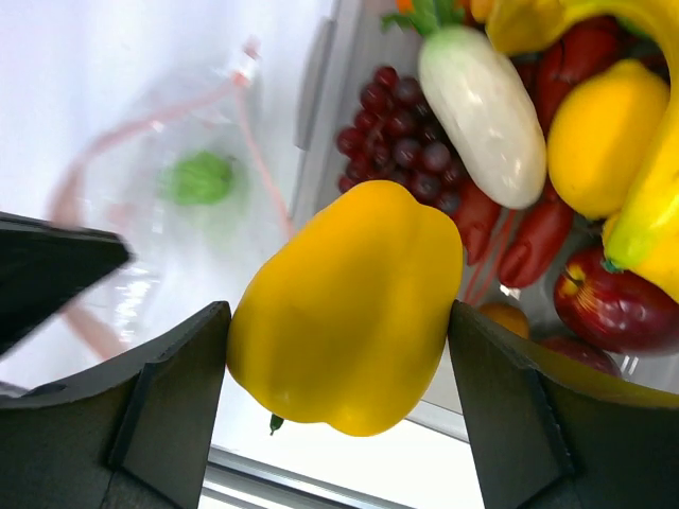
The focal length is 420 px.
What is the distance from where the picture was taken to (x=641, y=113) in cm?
22.1

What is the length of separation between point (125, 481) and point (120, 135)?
470 millimetres

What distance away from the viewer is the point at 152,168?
44.8 cm

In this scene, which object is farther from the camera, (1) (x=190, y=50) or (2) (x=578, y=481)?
(1) (x=190, y=50)

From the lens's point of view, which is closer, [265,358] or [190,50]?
[265,358]

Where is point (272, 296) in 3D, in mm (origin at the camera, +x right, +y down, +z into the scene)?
(-21, 11, 122)

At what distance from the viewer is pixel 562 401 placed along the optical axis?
73 mm

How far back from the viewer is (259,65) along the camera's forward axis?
400mm

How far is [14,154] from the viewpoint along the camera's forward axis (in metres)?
0.511

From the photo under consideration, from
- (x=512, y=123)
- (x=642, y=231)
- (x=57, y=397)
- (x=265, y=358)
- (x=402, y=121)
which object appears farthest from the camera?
(x=402, y=121)

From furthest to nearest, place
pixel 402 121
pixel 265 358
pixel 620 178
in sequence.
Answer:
1. pixel 402 121
2. pixel 620 178
3. pixel 265 358

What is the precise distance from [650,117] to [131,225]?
0.472 m

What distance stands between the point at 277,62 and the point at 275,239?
169 millimetres

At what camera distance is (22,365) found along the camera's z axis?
0.539 m

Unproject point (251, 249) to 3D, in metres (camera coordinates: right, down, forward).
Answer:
(-0.092, -0.009, 0.417)

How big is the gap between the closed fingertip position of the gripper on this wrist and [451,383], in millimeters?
197

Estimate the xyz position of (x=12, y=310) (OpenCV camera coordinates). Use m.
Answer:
(-0.141, 0.022, 0.174)

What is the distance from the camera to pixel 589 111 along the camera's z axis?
0.237 metres

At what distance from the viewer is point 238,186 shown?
0.417m

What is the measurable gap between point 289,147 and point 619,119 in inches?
10.53

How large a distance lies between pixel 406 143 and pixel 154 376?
249 mm

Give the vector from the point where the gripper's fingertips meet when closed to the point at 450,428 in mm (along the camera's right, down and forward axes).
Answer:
(74, 96, 132)

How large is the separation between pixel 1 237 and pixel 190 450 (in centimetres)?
12.5

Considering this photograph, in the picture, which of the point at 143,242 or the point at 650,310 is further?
the point at 143,242

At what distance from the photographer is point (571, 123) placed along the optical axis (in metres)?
0.247

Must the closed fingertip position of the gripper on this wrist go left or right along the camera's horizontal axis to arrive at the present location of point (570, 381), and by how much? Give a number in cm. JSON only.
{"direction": "right", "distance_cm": 4.5}

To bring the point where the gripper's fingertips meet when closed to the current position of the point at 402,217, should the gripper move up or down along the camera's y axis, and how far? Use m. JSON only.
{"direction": "up", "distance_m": 0.033}
